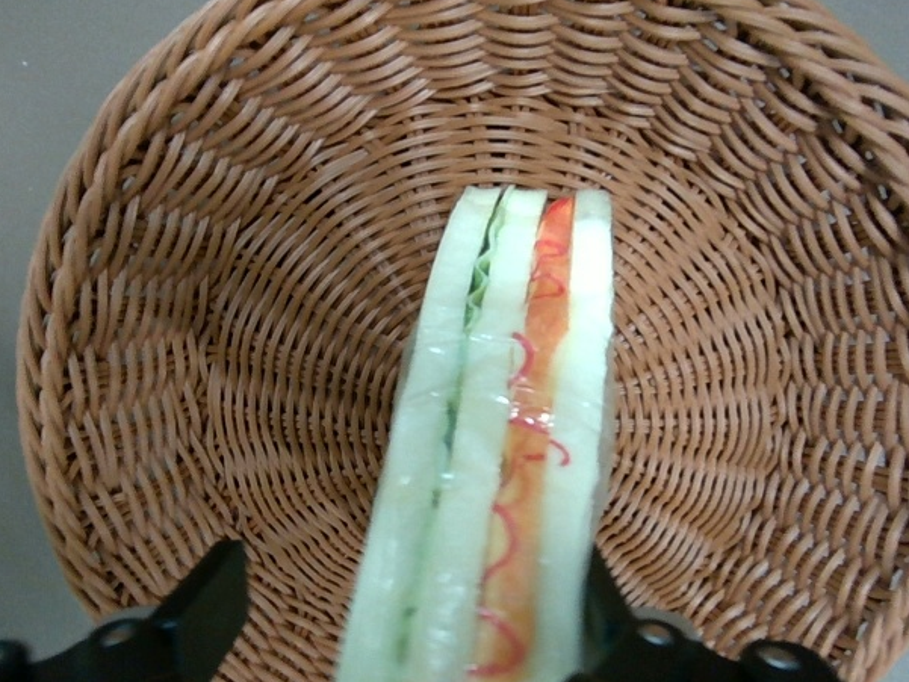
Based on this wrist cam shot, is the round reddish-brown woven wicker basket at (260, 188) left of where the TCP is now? yep
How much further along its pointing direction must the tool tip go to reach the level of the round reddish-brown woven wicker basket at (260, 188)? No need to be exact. 0.05 m
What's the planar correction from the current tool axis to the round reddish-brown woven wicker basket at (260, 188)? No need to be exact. left 0.05 m, up 0.11 m
